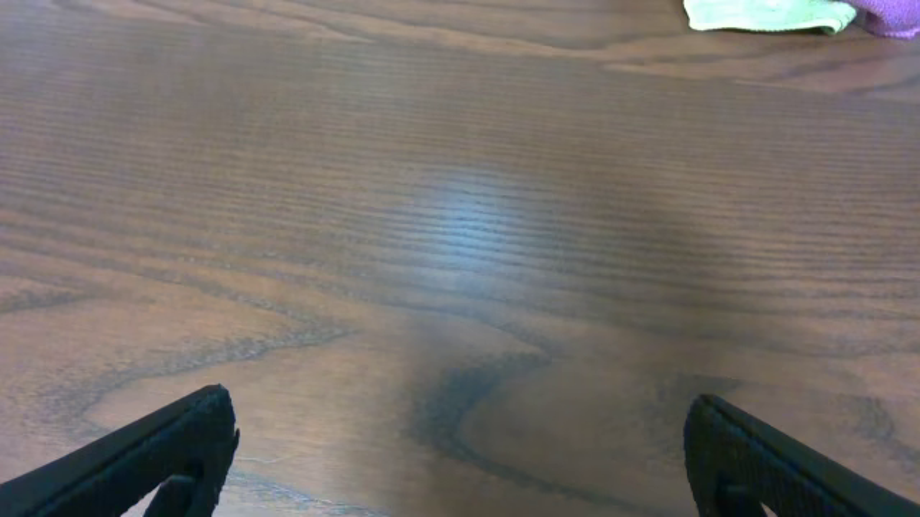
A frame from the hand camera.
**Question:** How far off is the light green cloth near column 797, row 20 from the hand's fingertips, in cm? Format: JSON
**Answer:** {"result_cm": 33.9}

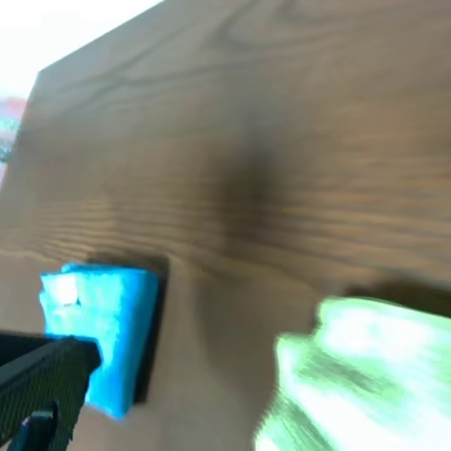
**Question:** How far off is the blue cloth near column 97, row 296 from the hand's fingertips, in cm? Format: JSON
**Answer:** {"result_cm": 31.4}

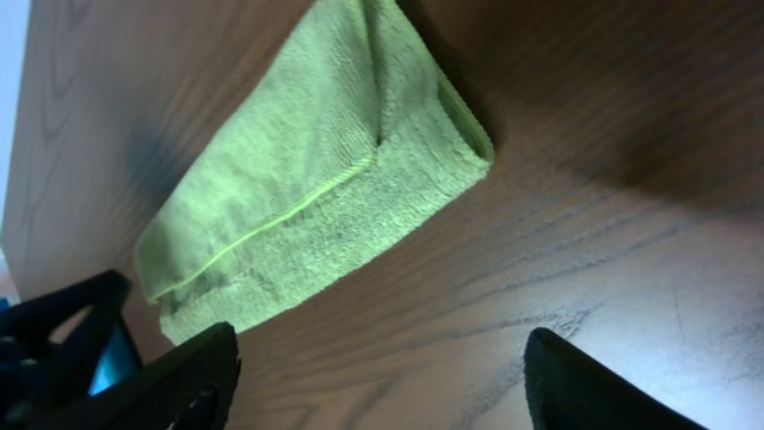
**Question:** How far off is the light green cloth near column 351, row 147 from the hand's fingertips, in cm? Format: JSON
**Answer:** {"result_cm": 10.3}

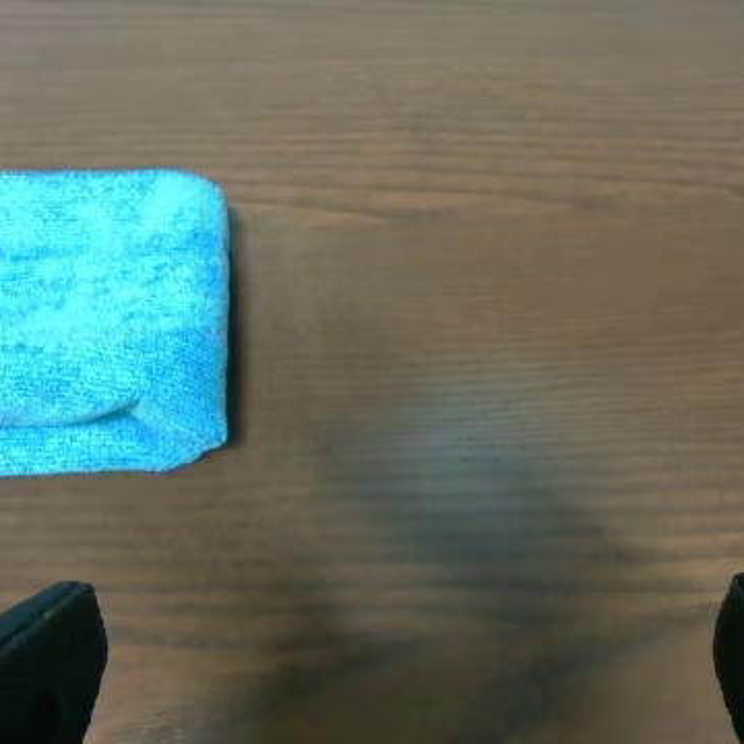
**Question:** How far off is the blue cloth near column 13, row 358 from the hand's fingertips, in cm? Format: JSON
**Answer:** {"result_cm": 17.1}

